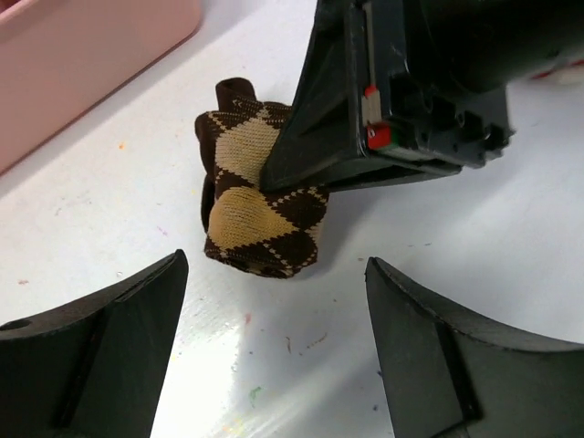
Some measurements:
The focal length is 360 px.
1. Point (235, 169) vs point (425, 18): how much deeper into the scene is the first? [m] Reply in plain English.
0.07 metres.
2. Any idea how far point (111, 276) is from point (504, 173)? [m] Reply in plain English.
Just about 0.25 metres.
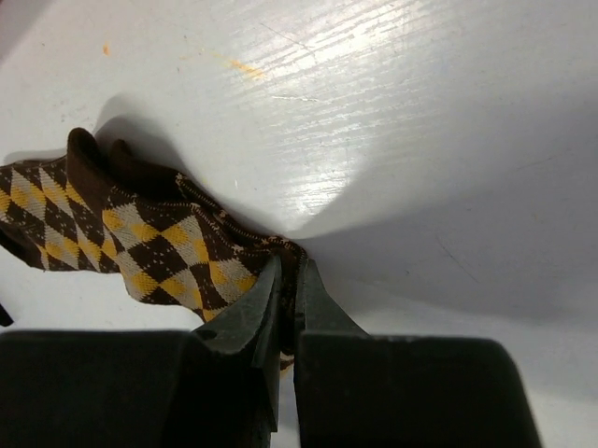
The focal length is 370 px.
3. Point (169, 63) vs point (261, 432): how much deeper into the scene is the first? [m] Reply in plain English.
0.06 metres.
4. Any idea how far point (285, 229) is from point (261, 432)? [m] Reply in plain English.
Just about 0.09 metres.
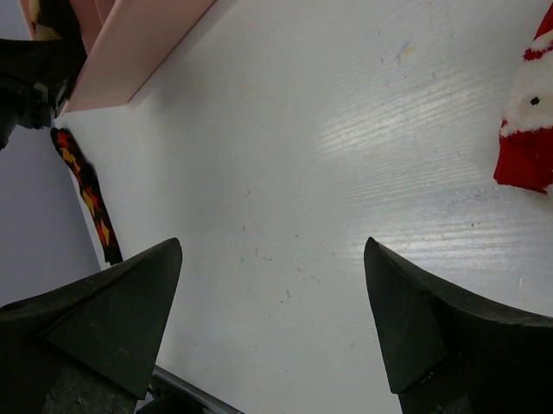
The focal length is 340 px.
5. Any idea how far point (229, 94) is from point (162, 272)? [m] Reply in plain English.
Just about 0.23 metres.
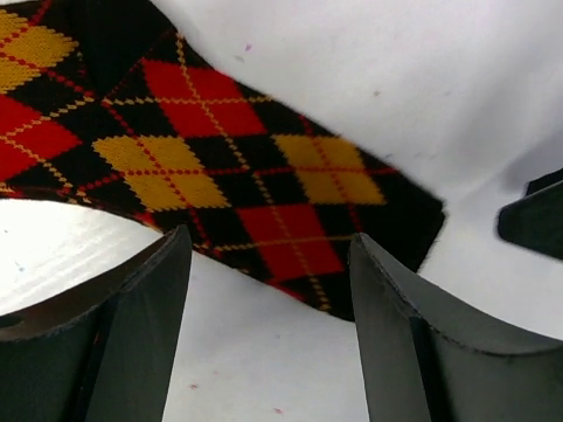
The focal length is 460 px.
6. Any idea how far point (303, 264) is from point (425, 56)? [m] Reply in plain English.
Just about 0.12 metres.
